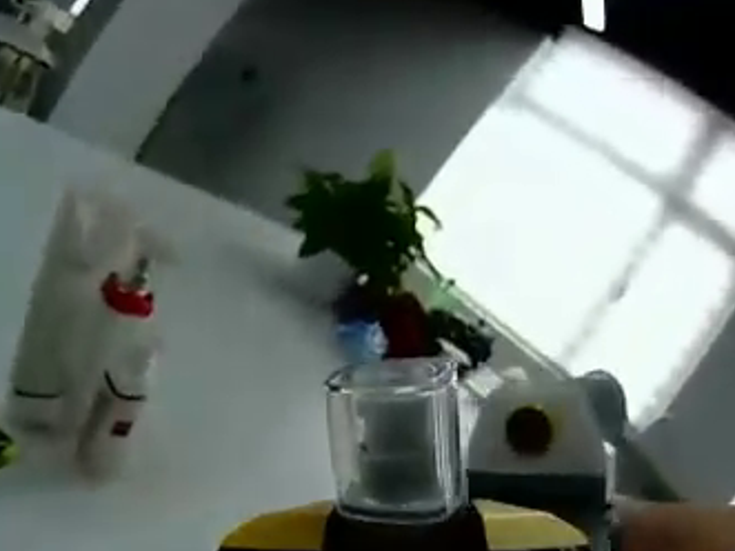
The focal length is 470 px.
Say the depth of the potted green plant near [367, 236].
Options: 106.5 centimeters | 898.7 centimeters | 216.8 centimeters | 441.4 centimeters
106.5 centimeters
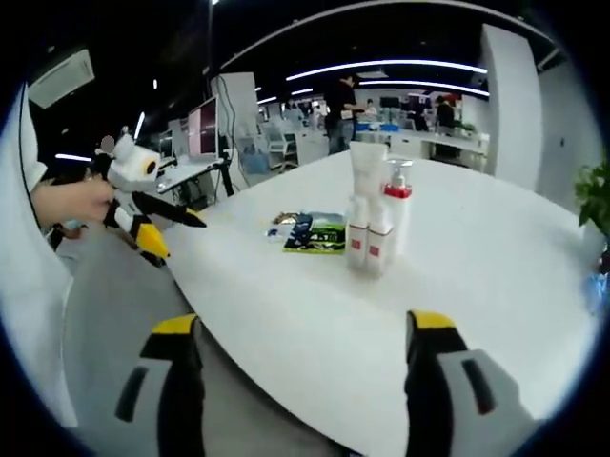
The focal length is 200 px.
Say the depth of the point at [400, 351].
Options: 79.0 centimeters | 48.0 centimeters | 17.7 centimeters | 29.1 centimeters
17.7 centimeters
